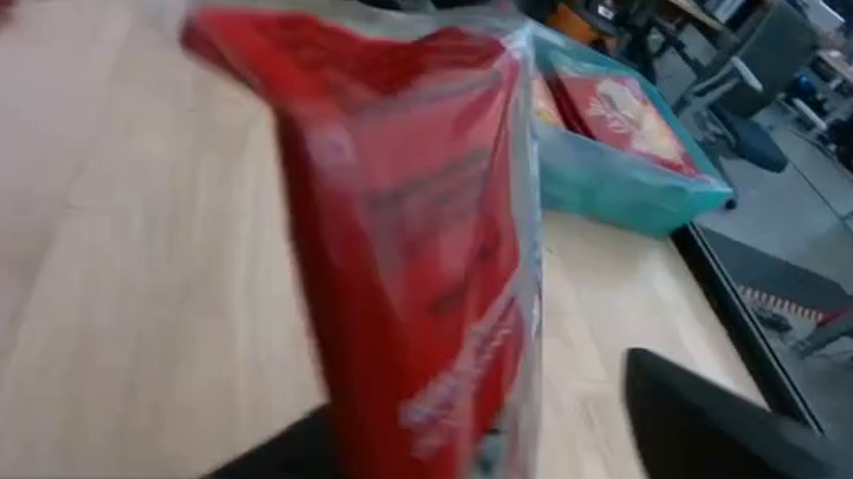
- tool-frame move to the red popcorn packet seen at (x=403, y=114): Left by 1.7 cm; up by 5.2 cm; back by 3.4 cm
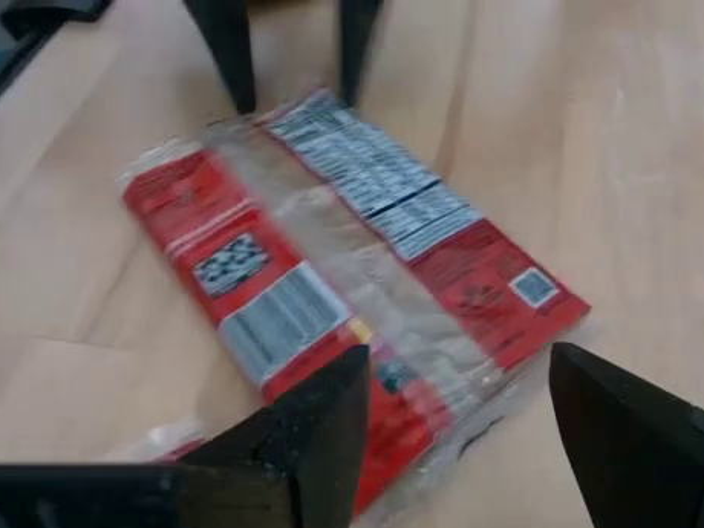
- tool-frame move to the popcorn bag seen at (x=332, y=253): Left by 3.9 cm; up by 0.1 cm; forward by 7.5 cm
